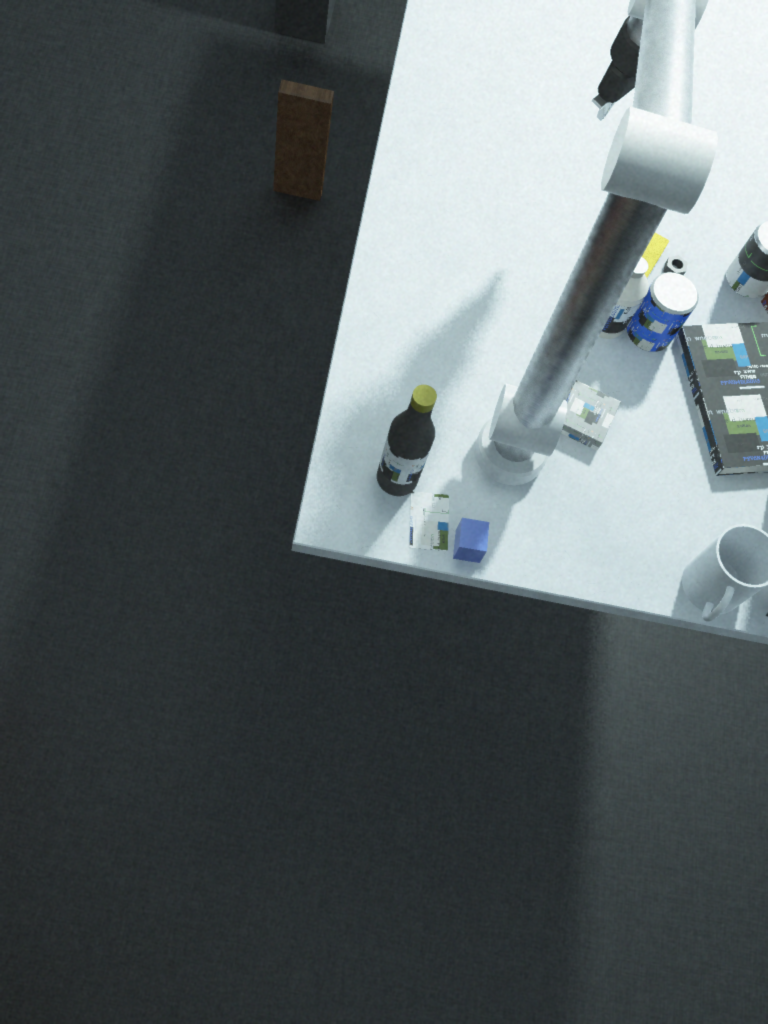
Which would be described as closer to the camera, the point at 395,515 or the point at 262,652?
the point at 395,515

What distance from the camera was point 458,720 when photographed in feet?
7.50

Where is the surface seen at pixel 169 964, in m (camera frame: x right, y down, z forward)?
(-0.418, 0.883, 2.017)

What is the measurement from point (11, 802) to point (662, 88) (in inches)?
70.64

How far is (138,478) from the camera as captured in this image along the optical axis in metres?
2.42

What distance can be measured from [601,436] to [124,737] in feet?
4.07

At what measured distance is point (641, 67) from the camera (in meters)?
1.11

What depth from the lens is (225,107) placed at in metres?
2.90

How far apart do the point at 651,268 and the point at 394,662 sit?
107.0 centimetres

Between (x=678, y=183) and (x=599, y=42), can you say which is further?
(x=599, y=42)

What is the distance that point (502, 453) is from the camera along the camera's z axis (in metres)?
1.45

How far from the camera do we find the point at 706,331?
1.60 metres

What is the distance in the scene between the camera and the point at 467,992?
2.07 m

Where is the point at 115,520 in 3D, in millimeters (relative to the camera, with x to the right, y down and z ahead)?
(-615, 19, 2368)

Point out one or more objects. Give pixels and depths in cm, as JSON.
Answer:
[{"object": "mug", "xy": [738, 560], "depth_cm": 145.2}, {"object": "card", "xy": [429, 521], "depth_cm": 144.1}]

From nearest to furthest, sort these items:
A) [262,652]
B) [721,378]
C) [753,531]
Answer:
[753,531]
[721,378]
[262,652]

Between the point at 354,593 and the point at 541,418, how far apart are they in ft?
3.62

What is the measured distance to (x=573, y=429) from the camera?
1.50m
